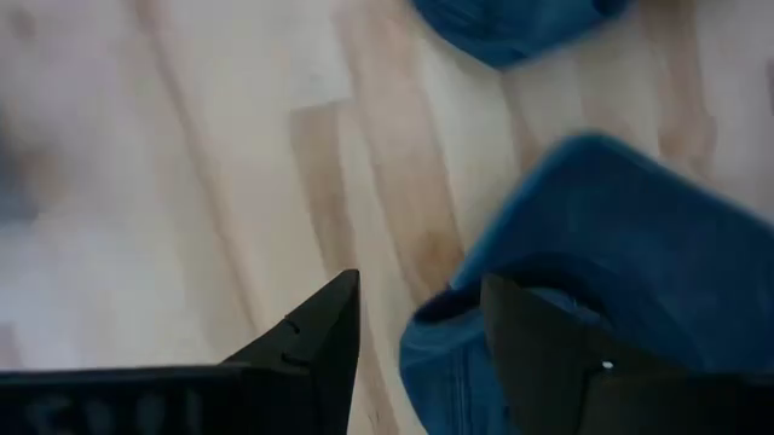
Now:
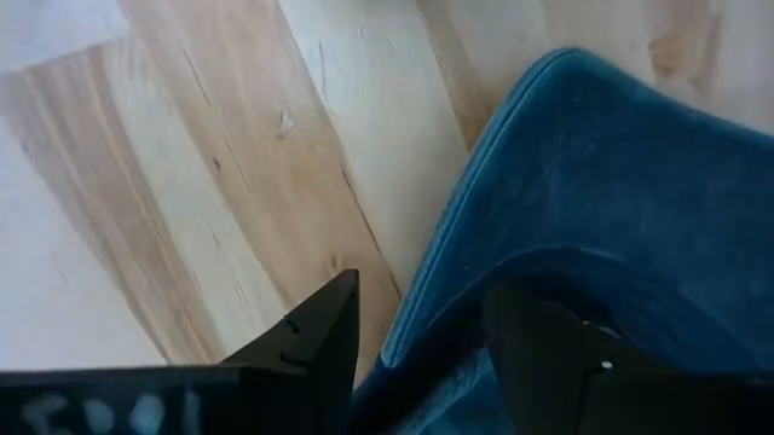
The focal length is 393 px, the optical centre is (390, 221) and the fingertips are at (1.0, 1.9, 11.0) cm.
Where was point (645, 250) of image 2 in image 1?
[633, 267]
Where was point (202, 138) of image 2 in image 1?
[374, 157]
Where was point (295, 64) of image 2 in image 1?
[430, 123]
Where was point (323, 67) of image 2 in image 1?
[445, 125]
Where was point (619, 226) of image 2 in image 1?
[615, 248]
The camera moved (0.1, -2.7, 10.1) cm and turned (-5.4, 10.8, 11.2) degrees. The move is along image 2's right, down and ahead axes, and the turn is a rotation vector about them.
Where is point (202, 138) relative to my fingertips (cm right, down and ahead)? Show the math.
In image 1: (374, 157)
Lens distortion: small
Corrected for the turn = (374, 157) rotated by (5.4, -10.8, -11.2) degrees = (281, 128)
Shift in x = 281 - 202 = 79 px
Pixels from centre = 281 - 390 = -109 px
Depth = (focal length · move right - pixels from centre · move ahead) / shift = (393 · 0.1 - (-109) · 10.1) / 79 = (39.3 - (-1100.9)) / 79 = 1140.2 / 79 = 14.4 cm
Right of the camera = (x - centre x) · depth / focal length = (202 - 390) · 14.4 / 393 = -6.9 cm
Down from the camera = (y - centre y) · depth / focal length = (138 - 221) · 14.4 / 393 = -3.0 cm
From the fingertips = (right, down, depth) - fingertips = (-6.9, -3.0, 14.4) - (1.0, 1.9, 11.0) = (-7.9, -4.9, 3.4) cm
Is that point where the fingertips would close? no
